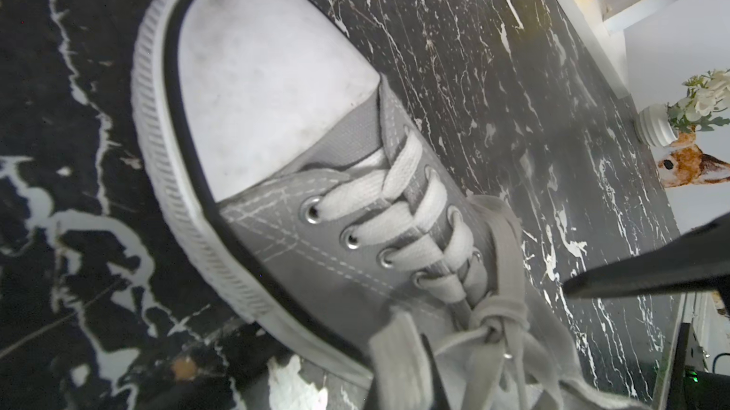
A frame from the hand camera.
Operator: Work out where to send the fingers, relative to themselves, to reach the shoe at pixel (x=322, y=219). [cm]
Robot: 3cm to the left, 3cm up and 2cm forward from the fingertips.
